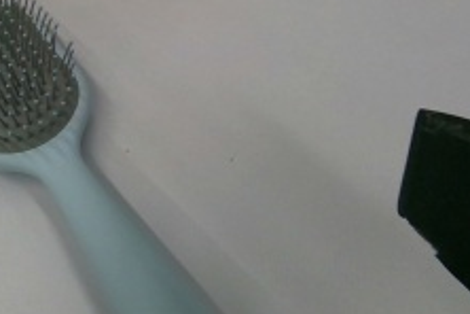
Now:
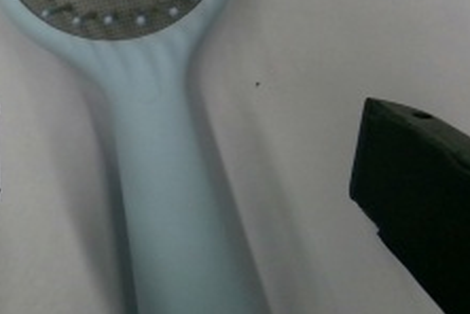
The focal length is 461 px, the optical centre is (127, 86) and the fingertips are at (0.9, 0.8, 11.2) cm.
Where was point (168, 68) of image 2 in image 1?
[69, 151]
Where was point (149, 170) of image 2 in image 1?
[77, 207]
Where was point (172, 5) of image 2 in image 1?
[58, 118]
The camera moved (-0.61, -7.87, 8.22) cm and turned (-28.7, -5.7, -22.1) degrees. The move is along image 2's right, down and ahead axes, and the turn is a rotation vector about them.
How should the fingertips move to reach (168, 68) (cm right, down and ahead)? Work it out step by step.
Same point in image 1: (69, 151)
Lens distortion: small
With the camera's turn undone = (69, 151) rotated by (28.7, 5.7, 22.1) degrees = (138, -102)
Parallax in y = -102 - 68 = -170 px
Pixels from centre = -102 - 86 = -188 px
Depth = (focal length * move down - pixels from centre * move ahead) / parallax = (461 * (-7.87) - (-188) * 8.22) / (-170) = (-3628.07 - (-1545.36)) / (-170) = -2082.71 / (-170) = 12.3 cm
Right of the camera = (x - centre x) * depth / focal length = (168 - 127) * 12.3 / 461 = 1.1 cm
Down from the camera = (y - centre y) * depth / focal length = (68 - 86) * 12.3 / 461 = -0.5 cm
From the fingertips = (right, down, depth) - fingertips = (1.1, -0.5, 12.3) - (0.9, 0.8, 11.2) = (0.2, -1.3, 1.1) cm
Would closing now pinch that exact spot? maybe
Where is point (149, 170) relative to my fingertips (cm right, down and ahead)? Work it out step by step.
Same point in image 1: (77, 207)
Lens distortion: small
With the camera's turn undone = (77, 207) rotated by (28.7, 5.7, 22.1) degrees = (126, -42)
Parallax in y = -42 - 170 = -212 px
Pixels from centre = -42 - 86 = -128 px
Depth = (focal length * move down - pixels from centre * move ahead) / parallax = (461 * (-7.87) - (-128) * 8.22) / (-212) = (-3628.07 - (-1052.16)) / (-212) = -2575.91 / (-212) = 12.2 cm
Right of the camera = (x - centre x) * depth / focal length = (149 - 127) * 12.2 / 461 = 0.6 cm
Down from the camera = (y - centre y) * depth / focal length = (170 - 86) * 12.2 / 461 = 2.2 cm
From the fingertips = (right, down, depth) - fingertips = (0.6, 2.2, 12.2) - (0.9, 0.8, 11.2) = (-0.3, 1.4, 1.0) cm
Would closing now pinch that exact spot? maybe
